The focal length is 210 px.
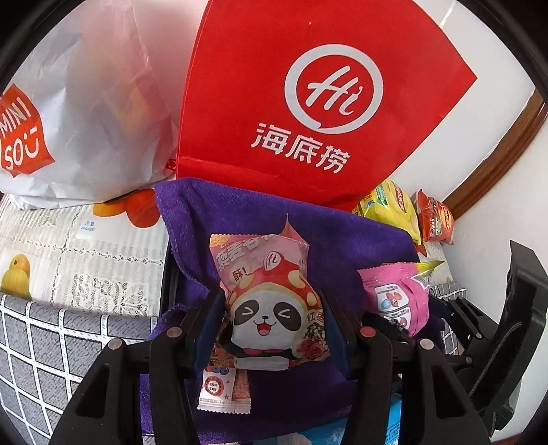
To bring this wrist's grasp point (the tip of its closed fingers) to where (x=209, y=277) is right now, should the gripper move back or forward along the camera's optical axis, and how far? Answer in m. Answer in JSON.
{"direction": "forward", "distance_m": 0.041}

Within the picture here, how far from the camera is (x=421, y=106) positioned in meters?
0.13

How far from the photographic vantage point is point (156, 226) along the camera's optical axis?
0.19 m

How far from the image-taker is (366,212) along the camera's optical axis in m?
0.28

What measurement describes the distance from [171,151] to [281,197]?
137mm

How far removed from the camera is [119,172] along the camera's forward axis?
0.15 m

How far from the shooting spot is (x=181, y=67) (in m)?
0.17

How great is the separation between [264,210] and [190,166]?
0.09m

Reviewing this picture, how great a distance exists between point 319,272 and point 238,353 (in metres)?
0.14

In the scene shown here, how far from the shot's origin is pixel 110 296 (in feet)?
0.44

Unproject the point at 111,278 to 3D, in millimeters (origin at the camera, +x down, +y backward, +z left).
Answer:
(35, -141, 136)

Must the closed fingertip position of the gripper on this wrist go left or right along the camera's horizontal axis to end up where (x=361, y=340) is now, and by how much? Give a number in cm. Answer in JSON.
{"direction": "right", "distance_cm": 3.6}

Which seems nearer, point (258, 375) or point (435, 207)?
point (258, 375)

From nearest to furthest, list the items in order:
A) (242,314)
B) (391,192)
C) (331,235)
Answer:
(242,314) < (331,235) < (391,192)

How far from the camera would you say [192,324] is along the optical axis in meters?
0.08

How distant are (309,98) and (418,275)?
0.17 meters

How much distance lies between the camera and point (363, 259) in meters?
0.26

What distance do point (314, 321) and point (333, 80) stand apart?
16.9cm

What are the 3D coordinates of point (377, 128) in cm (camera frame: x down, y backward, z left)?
(-10.2, -15.9, -10.0)

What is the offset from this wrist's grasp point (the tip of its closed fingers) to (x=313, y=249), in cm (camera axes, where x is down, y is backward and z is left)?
(-2.2, -10.2, -4.8)

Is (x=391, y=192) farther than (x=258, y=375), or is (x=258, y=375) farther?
(x=391, y=192)

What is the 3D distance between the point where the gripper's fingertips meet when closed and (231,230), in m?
0.09

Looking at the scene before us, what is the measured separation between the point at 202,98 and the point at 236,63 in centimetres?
3.8

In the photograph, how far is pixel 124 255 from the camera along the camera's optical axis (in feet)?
0.51

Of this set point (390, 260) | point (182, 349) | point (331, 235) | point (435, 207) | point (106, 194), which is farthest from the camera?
point (435, 207)

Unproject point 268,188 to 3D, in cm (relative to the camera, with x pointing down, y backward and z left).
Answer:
(-5.2, -21.8, 0.2)

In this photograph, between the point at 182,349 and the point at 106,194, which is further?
the point at 106,194
